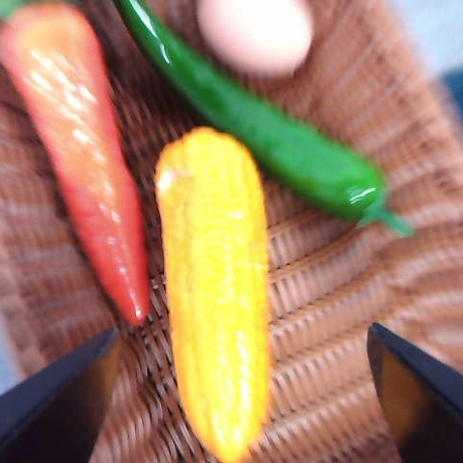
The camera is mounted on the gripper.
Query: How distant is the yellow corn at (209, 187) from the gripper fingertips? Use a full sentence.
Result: The straight-line distance between the gripper tips and the yellow corn is 0.077 m.
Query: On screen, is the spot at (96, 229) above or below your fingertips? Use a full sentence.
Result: In the frame, the spot at (96, 229) is above the fingertips.
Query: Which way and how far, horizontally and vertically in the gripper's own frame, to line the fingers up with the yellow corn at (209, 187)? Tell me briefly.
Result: It's 0.016 m left and 0.025 m up.
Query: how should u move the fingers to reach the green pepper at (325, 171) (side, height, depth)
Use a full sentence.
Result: The end effector reaches the green pepper with its fingertips after moving 0.035 m right, 0.027 m up and 0.092 m forward.
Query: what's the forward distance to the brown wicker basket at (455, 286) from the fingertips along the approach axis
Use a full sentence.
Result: The approach-axis offset between the TCP and the brown wicker basket is 0.068 m.
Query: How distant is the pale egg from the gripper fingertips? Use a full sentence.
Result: The distance from the fingertips to the pale egg is 0.152 m.
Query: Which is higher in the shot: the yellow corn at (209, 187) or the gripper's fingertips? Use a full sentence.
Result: The yellow corn at (209, 187) is higher in the shot.
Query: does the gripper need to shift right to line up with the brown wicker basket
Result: yes
